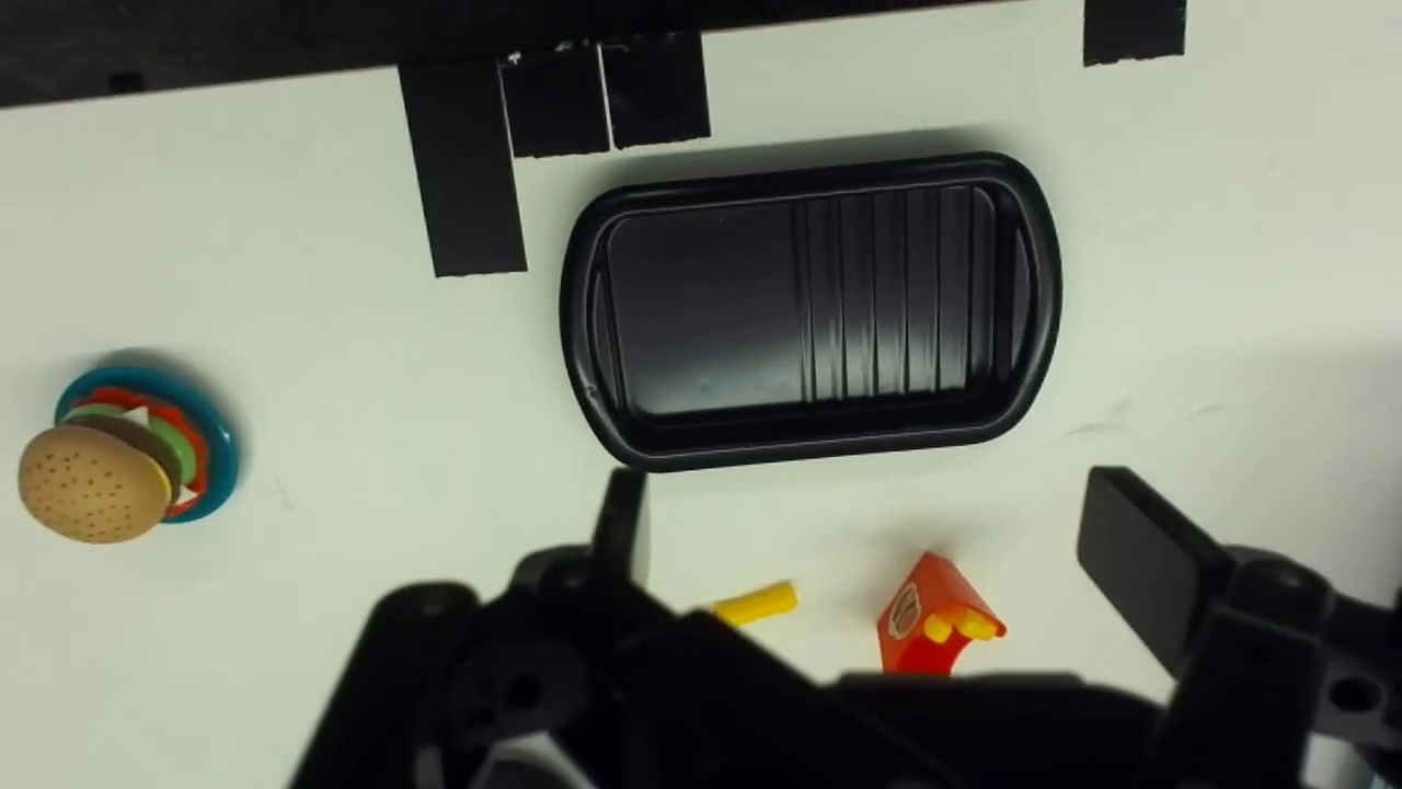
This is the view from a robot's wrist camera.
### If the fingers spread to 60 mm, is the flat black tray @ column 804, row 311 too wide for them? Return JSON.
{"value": true}

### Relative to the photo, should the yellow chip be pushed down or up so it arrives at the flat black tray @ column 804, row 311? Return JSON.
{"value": "up"}

